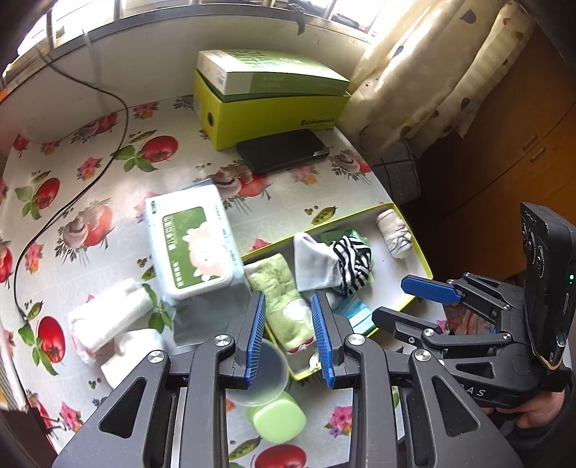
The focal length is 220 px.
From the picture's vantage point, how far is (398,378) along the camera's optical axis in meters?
0.065

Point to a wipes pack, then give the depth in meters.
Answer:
(194, 245), 0.199 meters

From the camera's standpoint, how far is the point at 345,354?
77 mm

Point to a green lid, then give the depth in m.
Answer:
(279, 418), 0.161 m

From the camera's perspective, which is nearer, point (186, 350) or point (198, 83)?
point (186, 350)

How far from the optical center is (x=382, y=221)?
332mm

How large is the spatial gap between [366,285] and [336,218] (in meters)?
0.115

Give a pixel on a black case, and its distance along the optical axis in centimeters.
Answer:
[283, 151], 36.0 centimeters

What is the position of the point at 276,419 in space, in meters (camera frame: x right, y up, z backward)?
(-0.009, -0.168, -0.160)

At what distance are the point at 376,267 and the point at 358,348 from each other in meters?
0.275

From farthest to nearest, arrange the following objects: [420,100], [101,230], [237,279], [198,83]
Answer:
[420,100] → [198,83] → [101,230] → [237,279]

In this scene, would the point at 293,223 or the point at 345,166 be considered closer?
the point at 293,223

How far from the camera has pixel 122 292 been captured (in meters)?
0.191

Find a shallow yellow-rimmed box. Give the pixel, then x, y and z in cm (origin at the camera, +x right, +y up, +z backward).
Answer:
(342, 223), at (8.2, 2.6, -31.5)

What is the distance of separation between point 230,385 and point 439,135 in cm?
97.2

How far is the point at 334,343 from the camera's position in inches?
3.09

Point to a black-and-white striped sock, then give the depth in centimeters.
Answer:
(353, 263), 24.4 centimeters

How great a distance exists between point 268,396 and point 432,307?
331 mm

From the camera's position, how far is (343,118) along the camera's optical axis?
1.456ft

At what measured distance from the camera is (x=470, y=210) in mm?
697

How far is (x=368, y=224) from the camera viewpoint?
1.159 ft

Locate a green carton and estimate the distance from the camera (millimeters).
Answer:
(274, 101), 297 millimeters

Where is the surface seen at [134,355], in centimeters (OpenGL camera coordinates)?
(-15.9, -11.9, -16.8)
